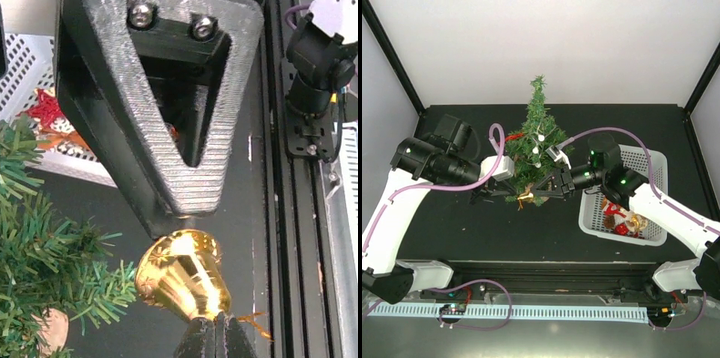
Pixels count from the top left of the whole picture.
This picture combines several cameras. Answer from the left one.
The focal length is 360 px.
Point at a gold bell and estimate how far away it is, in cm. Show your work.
Location: (182, 277)
Opposite edges: (136, 288), (221, 269)
Size in pixels = sqrt((221 - 136)^2 + (288 - 269)^2) = 87 px
True size: about 3.2 cm
Depth = focal length * true size / size in pixels = 360 * 3.2 / 87 = 13.2 cm
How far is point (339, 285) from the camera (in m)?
0.45
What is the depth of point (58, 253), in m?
0.18
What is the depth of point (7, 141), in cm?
16.2
